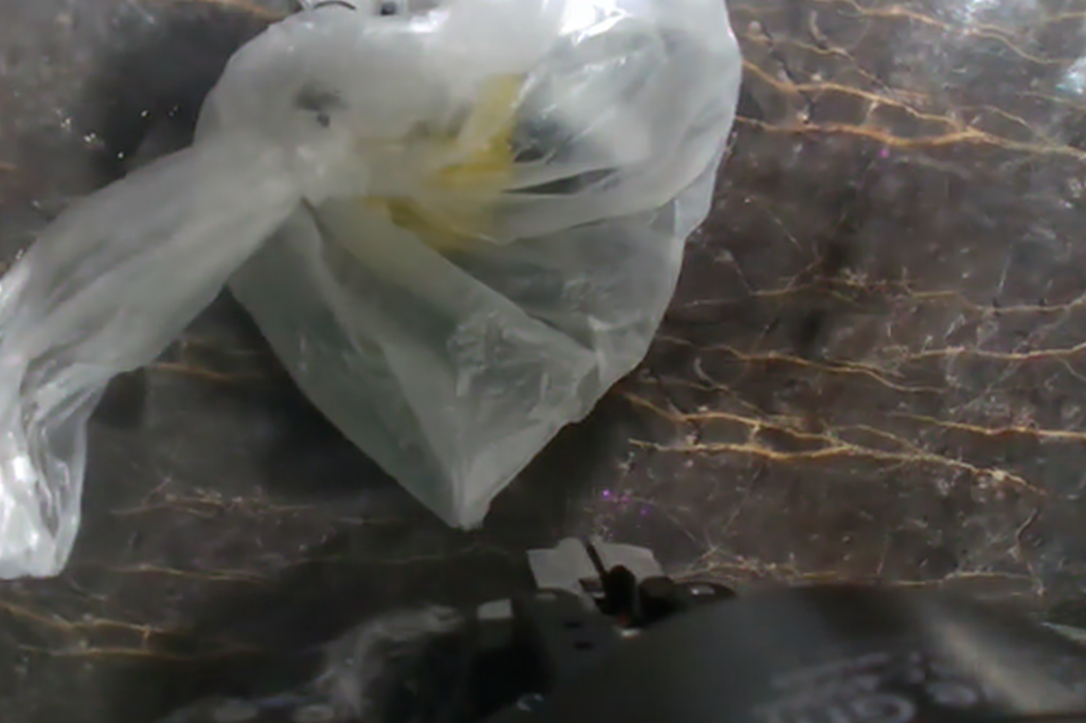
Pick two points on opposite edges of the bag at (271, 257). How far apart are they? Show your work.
Actual size ≈ 22.7 cm
Endpoints: (8, 275), (688, 230)
Size in the image = √((688 − 8)² + (275 − 230)²) = 681 px
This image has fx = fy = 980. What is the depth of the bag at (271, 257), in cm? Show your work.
Distance = focal length × actual size / size in the image = 980 × 22.7 / 681 = 32.7 cm
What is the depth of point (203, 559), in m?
0.45
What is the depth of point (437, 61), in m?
0.28
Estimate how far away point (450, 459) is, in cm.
30.4
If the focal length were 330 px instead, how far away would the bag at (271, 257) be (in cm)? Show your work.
Distance = focal length × actual size / size in the image = 330 × 22.7 / 681 = 11.0 cm
